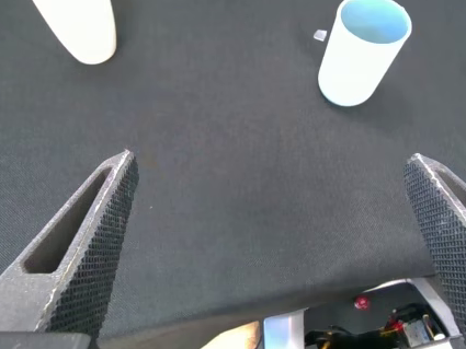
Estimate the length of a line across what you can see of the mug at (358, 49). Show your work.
Physical size ≈ 6.8 cm
Edges: (331, 32), (389, 68)
Size in pixels = √((389 − 331)² + (68 − 32)²) = 68 px
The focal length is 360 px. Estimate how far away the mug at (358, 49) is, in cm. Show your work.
Depth = focal length × physical size ÷ size in pixels = 360 × 6.8 ÷ 68 = 36.0 cm
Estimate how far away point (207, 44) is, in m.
0.45
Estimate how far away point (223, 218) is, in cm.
34.0
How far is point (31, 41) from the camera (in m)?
0.45
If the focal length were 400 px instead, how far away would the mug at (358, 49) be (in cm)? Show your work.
Depth = focal length × physical size ÷ size in pixels = 400 × 6.8 ÷ 68 = 40.0 cm
